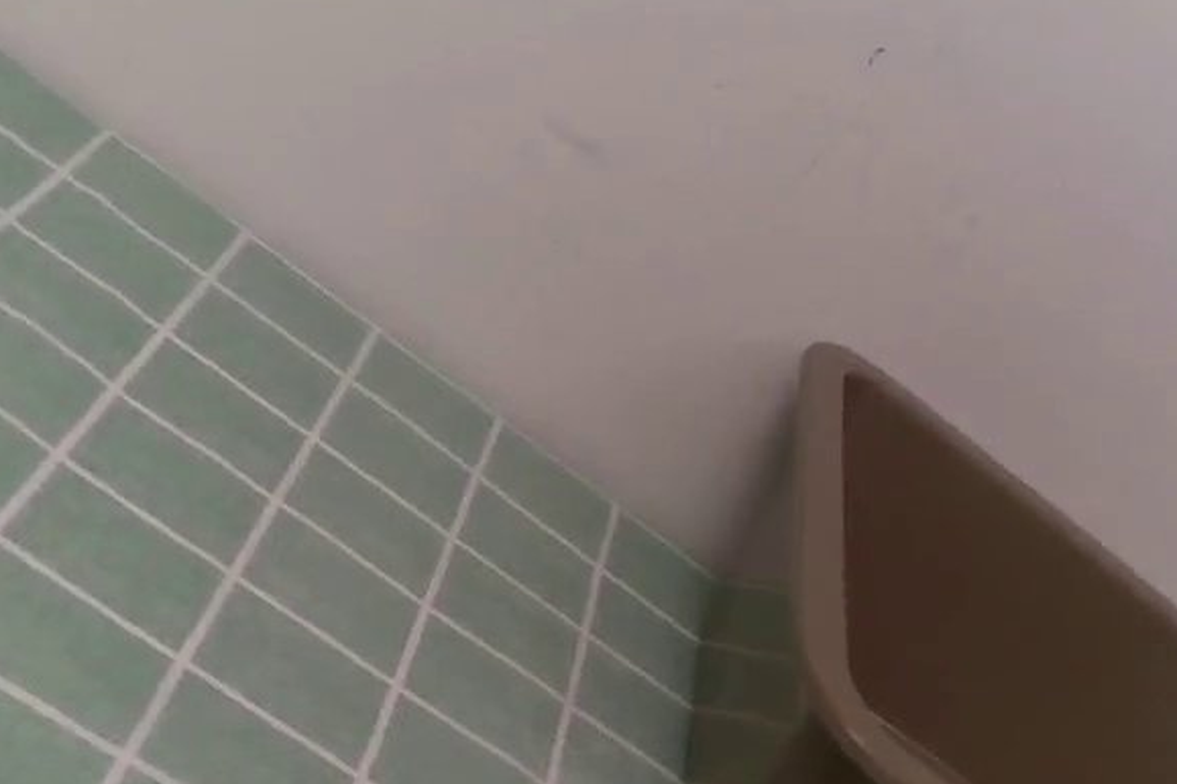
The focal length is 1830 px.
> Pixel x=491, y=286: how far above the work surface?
Pixel x=491, y=286 is 3.1 cm above the work surface.
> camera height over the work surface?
The lens's height over the work surface is 24.8 cm.
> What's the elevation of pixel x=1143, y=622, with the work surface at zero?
Relative to the work surface, the height of pixel x=1143, y=622 is 8.8 cm.
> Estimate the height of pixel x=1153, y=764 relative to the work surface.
Measured up from the work surface, pixel x=1153, y=764 is at 5.2 cm.
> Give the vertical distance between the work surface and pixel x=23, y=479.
Pixel x=23, y=479 is 0.0 cm above the work surface.
